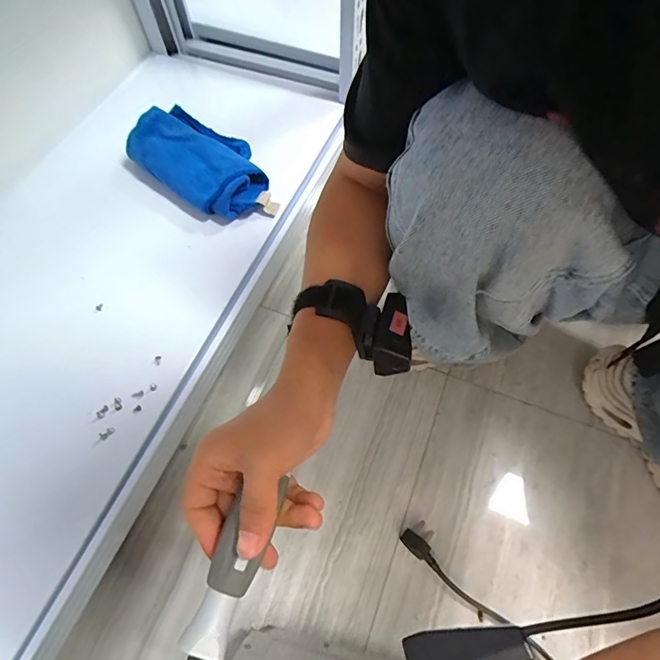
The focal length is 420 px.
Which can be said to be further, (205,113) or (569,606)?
(205,113)

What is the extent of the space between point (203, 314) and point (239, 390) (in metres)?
0.154

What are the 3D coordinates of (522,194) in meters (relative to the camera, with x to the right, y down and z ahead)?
(0.101, -0.071, 0.219)

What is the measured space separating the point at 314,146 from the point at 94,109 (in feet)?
1.218

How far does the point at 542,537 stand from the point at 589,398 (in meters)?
0.201

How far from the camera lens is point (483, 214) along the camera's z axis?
0.232 metres

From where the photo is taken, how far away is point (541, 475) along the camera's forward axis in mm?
563

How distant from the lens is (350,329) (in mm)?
330

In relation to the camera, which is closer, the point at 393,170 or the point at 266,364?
the point at 393,170

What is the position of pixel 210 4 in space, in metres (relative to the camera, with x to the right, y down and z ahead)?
(-0.242, -0.659, 0.844)

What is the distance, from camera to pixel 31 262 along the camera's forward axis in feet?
1.729

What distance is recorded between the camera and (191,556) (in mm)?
522

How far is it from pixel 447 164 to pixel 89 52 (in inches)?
23.60

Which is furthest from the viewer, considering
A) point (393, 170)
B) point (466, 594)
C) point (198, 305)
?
point (198, 305)

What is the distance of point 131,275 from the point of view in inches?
23.27

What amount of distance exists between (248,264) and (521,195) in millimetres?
493

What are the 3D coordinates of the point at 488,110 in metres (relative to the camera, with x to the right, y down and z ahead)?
(0.086, -0.120, 0.227)

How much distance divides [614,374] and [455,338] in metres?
0.343

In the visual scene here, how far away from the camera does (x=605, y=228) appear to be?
0.230 meters

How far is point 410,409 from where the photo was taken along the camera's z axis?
60.3 cm

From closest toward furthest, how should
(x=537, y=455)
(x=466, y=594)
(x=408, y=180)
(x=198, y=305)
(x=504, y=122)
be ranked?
(x=504, y=122)
(x=408, y=180)
(x=466, y=594)
(x=537, y=455)
(x=198, y=305)

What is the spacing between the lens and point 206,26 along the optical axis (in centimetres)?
85.3

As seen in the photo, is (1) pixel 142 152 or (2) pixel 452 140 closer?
(2) pixel 452 140
